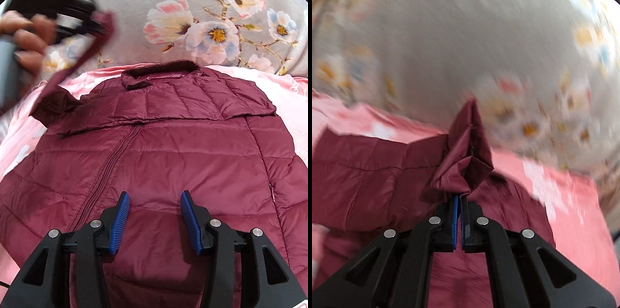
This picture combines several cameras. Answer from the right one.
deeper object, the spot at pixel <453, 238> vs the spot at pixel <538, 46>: The spot at pixel <538, 46>.
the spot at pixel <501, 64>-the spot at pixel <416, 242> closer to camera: The spot at pixel <416, 242>.
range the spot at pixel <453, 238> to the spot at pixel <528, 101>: 0.400 m.
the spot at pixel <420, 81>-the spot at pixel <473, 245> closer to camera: The spot at pixel <473, 245>.
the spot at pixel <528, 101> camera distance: 0.366 m.
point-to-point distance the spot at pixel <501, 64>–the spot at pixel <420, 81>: 0.211 m.
